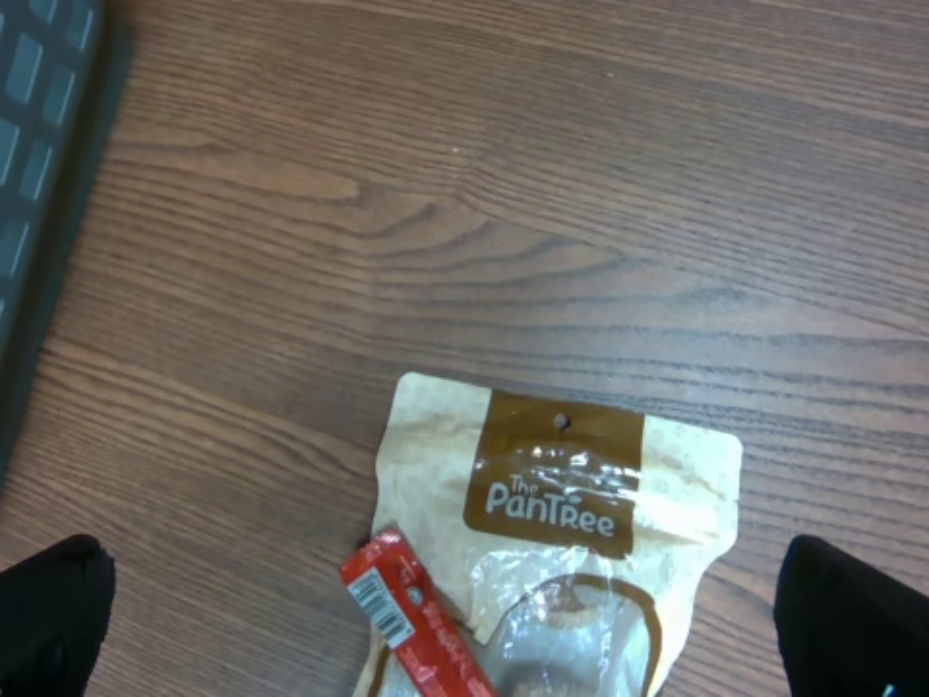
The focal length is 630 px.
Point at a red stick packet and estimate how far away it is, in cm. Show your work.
Location: (386, 579)
Edges: (389, 648), (444, 609)
Size in the image = √((444 - 389)² + (648 - 609)²) = 67 px
Real size ≈ 2.9 cm
Distance from the camera = focal length × real size / size in the image = 630 × 2.9 / 67 = 27.3 cm
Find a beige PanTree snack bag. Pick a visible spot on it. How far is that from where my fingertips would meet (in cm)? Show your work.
Where the fingertips would meet: pixel (427, 572), depth ≈ 9.5 cm
Beige PanTree snack bag: pixel (558, 502), depth ≈ 27.5 cm
Ahead = object depth - fingertip depth = 27.5 - 9.5 = 18.0 cm
Right of the fingertips ≈ 5.5 cm
Down from the fingertips ≈ 3.3 cm
Straight-line distance = √(ahead² + right² + down²) = √(18.0² + 5.5² + 3.3²) = 19.1 cm
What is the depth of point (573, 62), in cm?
30.5
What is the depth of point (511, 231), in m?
0.301
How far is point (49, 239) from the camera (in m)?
0.310
